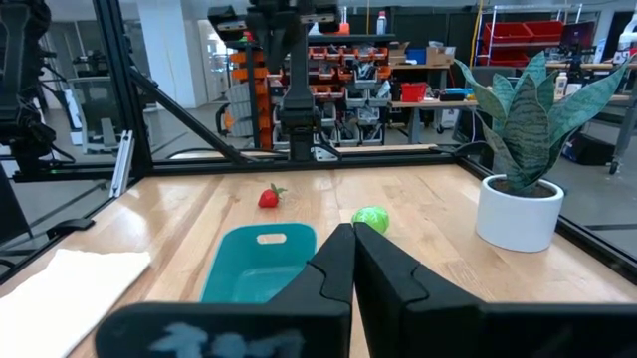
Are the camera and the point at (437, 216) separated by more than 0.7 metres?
No
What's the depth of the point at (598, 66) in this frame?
Around 2.765 metres
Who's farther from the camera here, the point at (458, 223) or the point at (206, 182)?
The point at (206, 182)
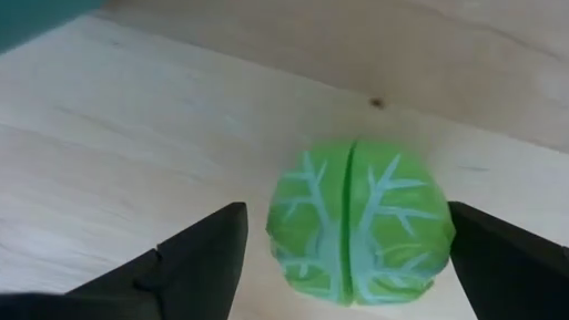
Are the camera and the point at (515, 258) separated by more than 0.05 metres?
Yes
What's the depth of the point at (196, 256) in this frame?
Around 0.075 metres
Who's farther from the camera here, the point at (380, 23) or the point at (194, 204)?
The point at (194, 204)
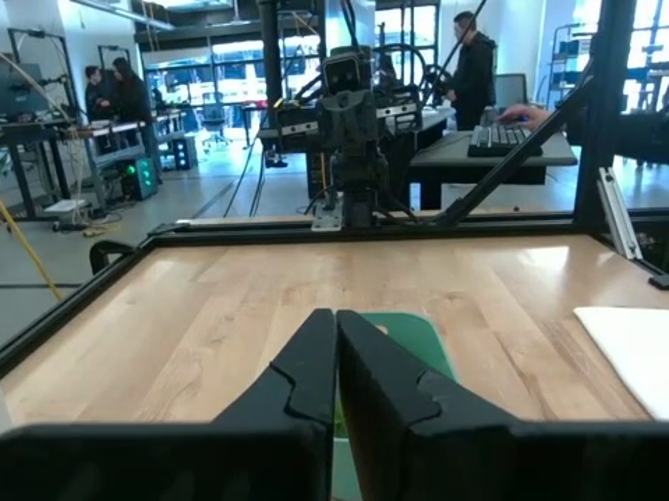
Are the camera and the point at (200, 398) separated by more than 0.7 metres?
No
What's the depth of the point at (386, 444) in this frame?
Around 0.068 metres
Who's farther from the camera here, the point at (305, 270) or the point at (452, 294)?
The point at (305, 270)
